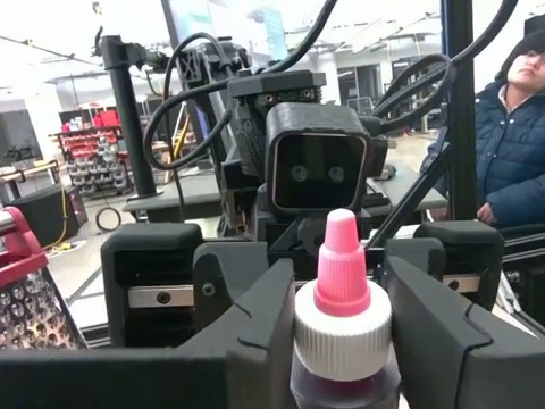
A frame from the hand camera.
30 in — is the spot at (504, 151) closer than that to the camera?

No

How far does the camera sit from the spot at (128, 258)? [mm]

It's 159 mm away.

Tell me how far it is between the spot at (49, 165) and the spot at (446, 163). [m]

Best guess: 4.968 m.

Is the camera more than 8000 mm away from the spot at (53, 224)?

No

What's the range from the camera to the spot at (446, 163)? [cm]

Its depth is about 54.3 cm.

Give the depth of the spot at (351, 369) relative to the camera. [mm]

About 86 mm.

